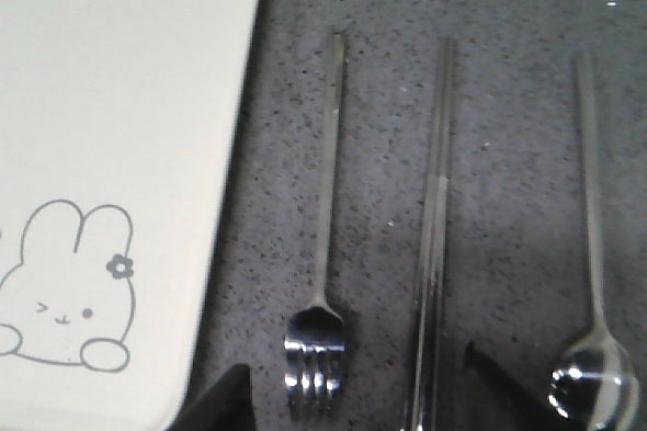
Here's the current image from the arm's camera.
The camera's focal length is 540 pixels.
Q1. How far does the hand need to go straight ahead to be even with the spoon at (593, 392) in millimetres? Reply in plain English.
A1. About 96 mm along the axis.

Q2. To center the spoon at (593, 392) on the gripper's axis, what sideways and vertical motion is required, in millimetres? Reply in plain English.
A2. The gripper should go 99 mm to the right and 65 mm down.

